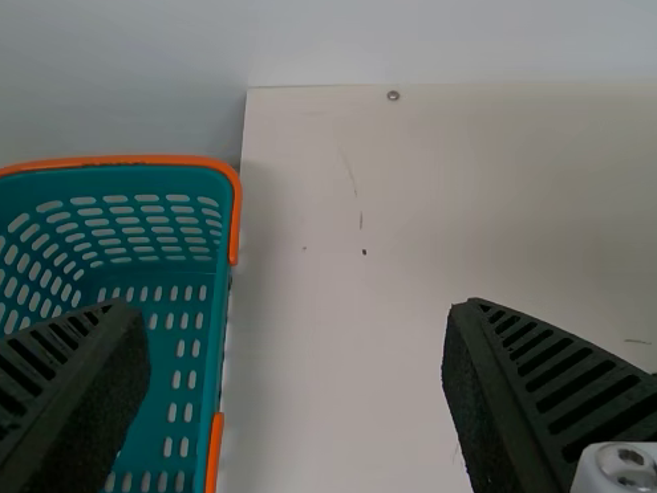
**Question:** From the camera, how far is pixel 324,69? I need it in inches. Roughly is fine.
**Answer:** approx. 23in

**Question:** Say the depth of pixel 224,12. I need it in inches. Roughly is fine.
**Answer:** approx. 21in

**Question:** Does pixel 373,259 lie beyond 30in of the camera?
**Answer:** no

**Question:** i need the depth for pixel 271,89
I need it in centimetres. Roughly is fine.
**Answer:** approx. 60cm

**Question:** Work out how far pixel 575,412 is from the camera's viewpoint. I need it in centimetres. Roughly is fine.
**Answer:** approx. 8cm

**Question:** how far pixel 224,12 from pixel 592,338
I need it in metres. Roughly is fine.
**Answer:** approx. 0.47m

